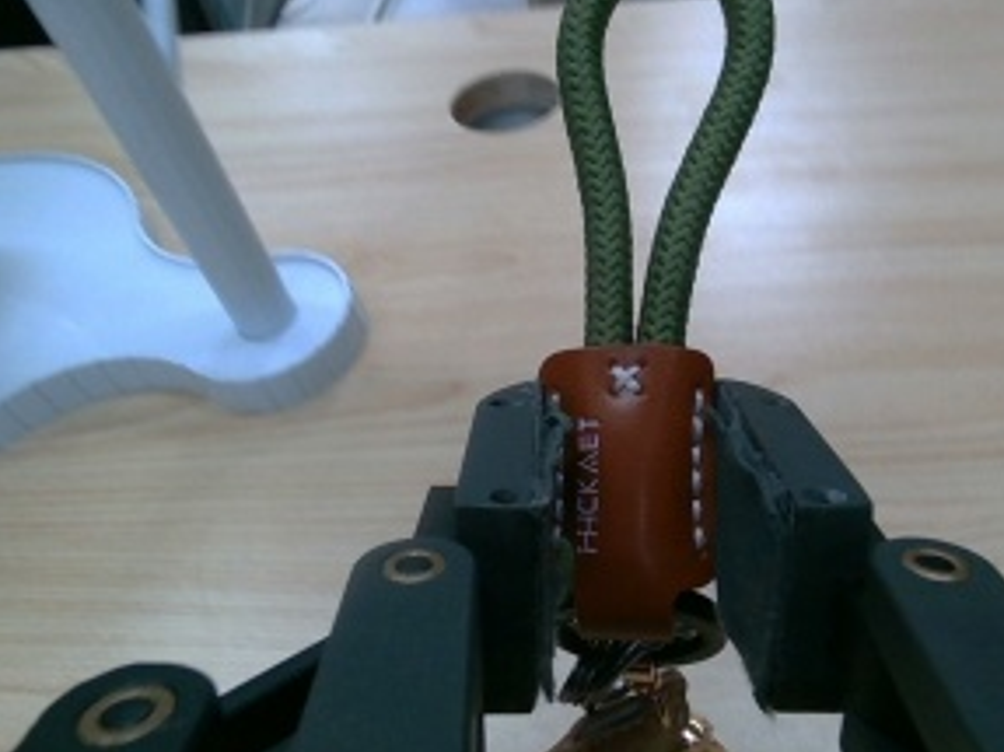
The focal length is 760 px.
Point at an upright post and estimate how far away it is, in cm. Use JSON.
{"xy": [159, 166], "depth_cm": 19.3}
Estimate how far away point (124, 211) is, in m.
0.29
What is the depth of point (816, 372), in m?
0.23
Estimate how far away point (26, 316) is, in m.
0.26
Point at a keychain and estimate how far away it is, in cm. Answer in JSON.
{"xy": [624, 487], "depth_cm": 8.8}
